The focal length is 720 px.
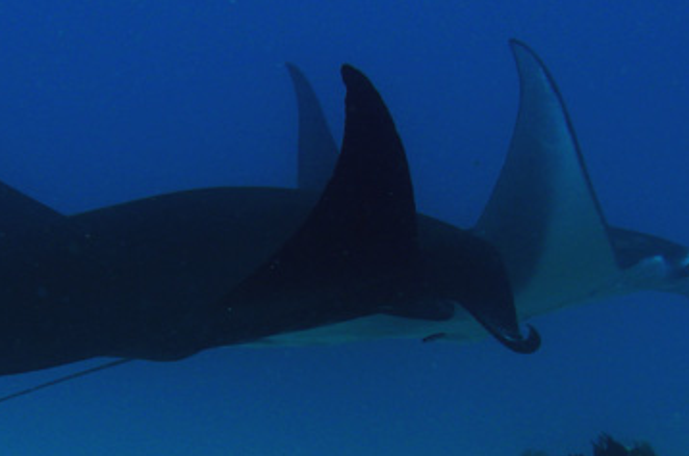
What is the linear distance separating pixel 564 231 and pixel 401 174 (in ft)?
11.3

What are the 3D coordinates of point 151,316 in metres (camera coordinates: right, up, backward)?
(-1.06, -0.48, -3.80)

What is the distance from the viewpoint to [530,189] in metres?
6.74

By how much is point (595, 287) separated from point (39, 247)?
559 centimetres

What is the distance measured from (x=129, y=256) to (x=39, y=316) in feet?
1.88

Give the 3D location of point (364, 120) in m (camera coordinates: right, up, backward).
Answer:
(0.07, 0.49, -3.48)

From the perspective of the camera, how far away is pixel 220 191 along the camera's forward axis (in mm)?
4253

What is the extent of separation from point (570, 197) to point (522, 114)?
97 centimetres

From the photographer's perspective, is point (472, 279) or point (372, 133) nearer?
point (372, 133)

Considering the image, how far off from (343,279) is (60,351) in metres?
1.58

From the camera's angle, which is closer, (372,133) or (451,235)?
(372,133)

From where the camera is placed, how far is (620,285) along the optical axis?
7.87 metres

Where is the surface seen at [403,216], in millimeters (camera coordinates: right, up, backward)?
(278, 48, -3818)

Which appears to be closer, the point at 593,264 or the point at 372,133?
the point at 372,133

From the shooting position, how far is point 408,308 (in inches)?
179

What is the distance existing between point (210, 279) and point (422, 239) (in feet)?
4.52

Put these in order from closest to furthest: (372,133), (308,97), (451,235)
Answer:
1. (372,133)
2. (451,235)
3. (308,97)

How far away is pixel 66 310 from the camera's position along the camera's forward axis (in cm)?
360

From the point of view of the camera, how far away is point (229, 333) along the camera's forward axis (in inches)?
158

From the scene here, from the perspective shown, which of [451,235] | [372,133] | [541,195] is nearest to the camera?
[372,133]

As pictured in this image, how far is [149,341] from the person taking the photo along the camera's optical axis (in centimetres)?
382

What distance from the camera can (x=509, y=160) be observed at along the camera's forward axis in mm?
7058
